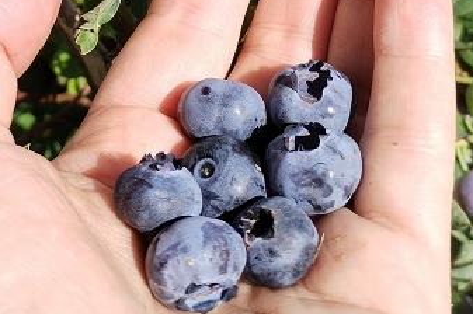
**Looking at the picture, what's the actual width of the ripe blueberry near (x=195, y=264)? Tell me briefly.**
Side to side, the width of the ripe blueberry near (x=195, y=264) is about 1.8 cm.

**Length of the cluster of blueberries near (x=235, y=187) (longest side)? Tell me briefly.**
The estimated length of the cluster of blueberries near (x=235, y=187) is 5.2 cm.

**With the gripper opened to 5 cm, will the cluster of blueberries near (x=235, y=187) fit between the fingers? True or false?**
True.

